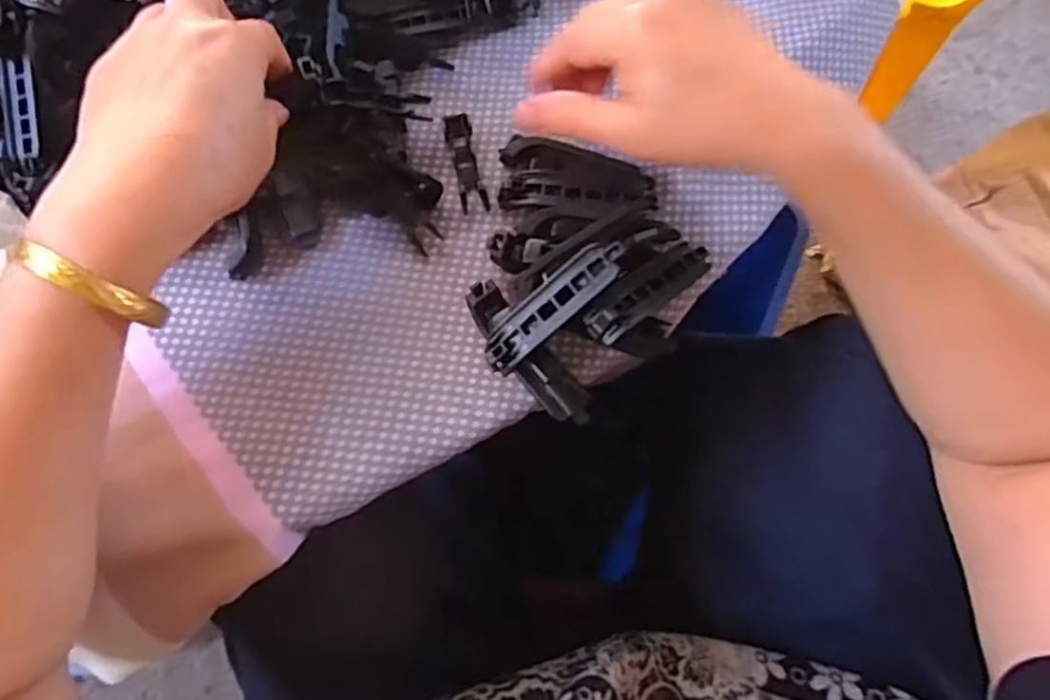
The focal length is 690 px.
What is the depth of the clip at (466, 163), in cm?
35.2
